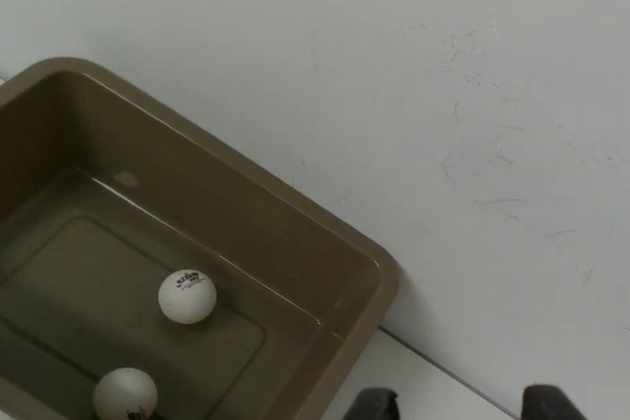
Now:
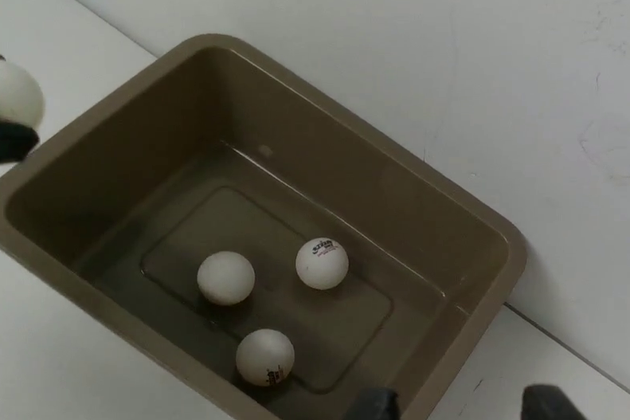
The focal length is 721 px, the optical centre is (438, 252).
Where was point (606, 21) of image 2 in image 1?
[460, 54]
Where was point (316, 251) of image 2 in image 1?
[180, 284]
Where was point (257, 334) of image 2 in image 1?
[116, 373]
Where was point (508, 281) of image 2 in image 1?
[382, 305]
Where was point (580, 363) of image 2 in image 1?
[456, 383]
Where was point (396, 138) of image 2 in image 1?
[263, 165]
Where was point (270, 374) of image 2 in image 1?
[131, 415]
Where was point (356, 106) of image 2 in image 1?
[220, 133]
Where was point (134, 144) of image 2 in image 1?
out of view
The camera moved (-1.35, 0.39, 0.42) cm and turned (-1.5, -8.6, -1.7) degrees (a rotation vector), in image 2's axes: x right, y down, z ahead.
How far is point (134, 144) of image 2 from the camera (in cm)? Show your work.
Match in image 1: out of view, so can't triangulate
Estimated depth ≈ 51.9 cm
